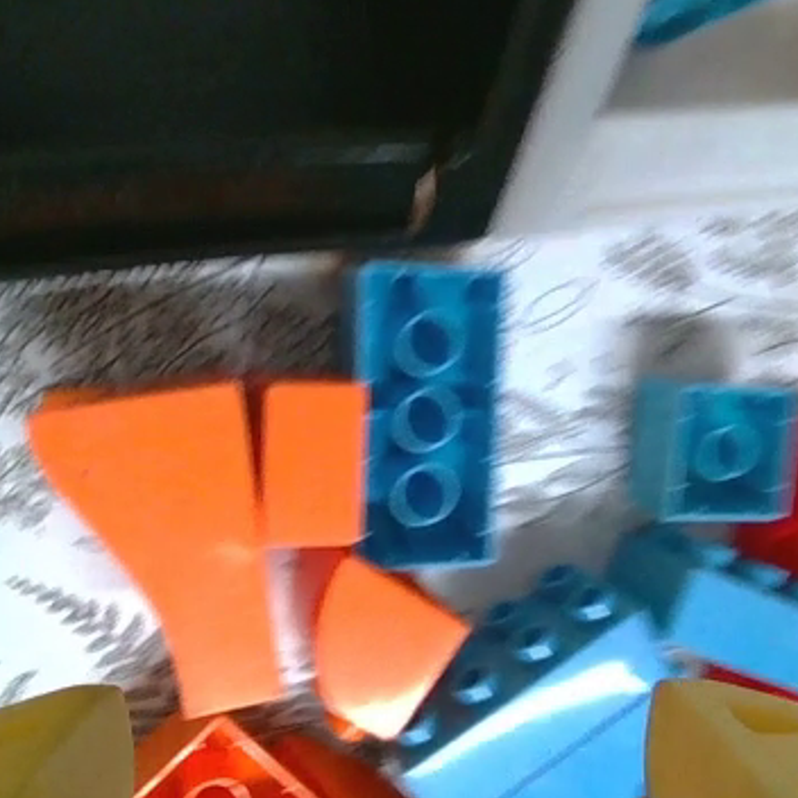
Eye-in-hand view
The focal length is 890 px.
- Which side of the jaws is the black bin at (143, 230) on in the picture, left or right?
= left
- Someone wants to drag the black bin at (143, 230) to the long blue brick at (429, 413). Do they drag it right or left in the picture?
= right
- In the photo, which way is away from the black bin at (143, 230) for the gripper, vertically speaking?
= down
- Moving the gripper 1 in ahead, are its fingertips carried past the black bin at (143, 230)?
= Nope
